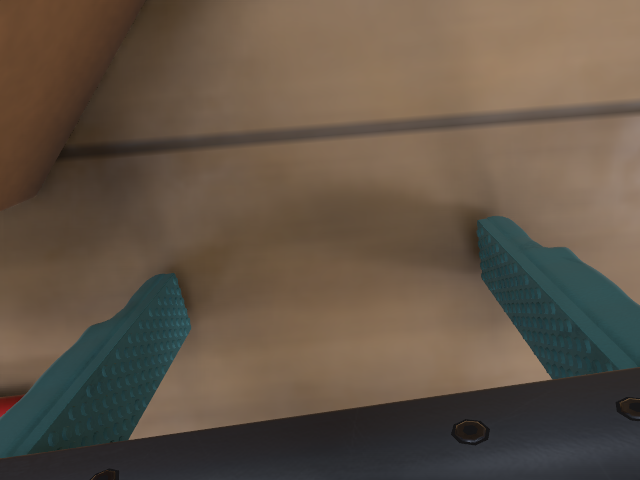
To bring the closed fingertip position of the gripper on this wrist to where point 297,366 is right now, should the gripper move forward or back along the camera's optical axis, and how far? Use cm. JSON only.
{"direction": "forward", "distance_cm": 1.9}

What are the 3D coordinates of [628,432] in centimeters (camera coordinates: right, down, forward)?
(3.7, 2.3, 5.9)

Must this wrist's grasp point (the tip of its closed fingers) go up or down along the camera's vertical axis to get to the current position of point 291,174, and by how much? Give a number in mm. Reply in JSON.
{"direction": "up", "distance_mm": 37}

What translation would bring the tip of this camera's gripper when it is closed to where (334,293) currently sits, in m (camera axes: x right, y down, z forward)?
(0.003, 0.007, 0.008)

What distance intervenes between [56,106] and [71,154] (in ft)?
0.102

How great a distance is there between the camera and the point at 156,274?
19.3 cm

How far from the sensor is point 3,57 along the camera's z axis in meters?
0.112

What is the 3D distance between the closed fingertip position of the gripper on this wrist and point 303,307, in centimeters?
1.9

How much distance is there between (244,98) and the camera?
0.171 metres

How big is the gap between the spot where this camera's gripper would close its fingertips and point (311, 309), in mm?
19

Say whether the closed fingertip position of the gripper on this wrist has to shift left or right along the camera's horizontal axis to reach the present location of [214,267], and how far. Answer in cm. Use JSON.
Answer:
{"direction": "left", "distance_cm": 4.3}

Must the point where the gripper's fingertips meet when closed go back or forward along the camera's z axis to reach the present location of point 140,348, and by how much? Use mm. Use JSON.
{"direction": "back", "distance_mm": 35}

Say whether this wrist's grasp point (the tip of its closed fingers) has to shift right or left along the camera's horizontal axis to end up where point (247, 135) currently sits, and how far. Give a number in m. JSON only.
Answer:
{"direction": "left", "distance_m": 0.028}

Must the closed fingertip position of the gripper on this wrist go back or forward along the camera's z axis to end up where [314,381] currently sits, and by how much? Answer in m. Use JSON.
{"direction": "forward", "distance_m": 0.021}

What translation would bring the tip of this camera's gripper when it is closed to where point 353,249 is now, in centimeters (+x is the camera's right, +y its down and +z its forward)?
(1.0, -1.0, 0.2)

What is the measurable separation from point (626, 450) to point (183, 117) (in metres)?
0.158

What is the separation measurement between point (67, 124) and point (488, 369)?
0.593 ft

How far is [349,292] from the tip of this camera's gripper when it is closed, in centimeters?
1.4

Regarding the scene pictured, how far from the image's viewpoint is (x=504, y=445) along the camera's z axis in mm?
61

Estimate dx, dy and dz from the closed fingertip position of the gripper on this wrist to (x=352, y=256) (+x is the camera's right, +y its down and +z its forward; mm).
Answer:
(9, -7, 3)
